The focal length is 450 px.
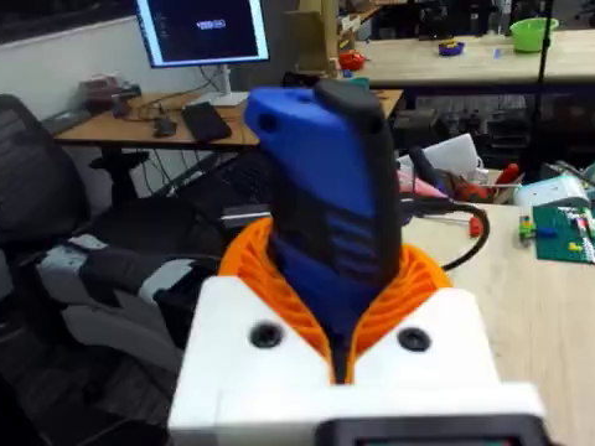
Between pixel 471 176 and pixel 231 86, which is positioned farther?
pixel 231 86

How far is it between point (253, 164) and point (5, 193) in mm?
1011

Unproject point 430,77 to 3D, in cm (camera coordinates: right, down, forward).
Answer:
(61.7, -67.6, 205.5)

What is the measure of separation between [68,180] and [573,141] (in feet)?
7.204

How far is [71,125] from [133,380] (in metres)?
1.126

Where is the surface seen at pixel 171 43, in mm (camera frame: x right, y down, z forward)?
(-547, -784, 2005)

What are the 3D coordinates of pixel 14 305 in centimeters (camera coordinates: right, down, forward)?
(-134.2, 39.1, 224.5)

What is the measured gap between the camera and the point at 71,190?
1882 mm

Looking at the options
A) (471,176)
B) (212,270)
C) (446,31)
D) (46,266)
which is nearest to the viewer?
(212,270)

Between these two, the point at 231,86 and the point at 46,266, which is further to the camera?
the point at 231,86

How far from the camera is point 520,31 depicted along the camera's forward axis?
221.7 centimetres

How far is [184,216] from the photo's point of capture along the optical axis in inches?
73.88

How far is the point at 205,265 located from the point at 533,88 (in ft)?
6.379

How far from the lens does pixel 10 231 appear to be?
1.444 metres

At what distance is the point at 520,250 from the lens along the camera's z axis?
71.0 centimetres

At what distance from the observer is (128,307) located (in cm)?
45.7

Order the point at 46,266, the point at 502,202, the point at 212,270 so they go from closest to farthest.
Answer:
the point at 212,270 < the point at 46,266 < the point at 502,202

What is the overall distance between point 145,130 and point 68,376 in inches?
40.28

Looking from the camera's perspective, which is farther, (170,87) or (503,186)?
(170,87)

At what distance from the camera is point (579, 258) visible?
2.193ft

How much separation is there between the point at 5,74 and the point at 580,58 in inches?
103.68

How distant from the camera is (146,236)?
5.811 feet

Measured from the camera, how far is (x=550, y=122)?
89.75 inches
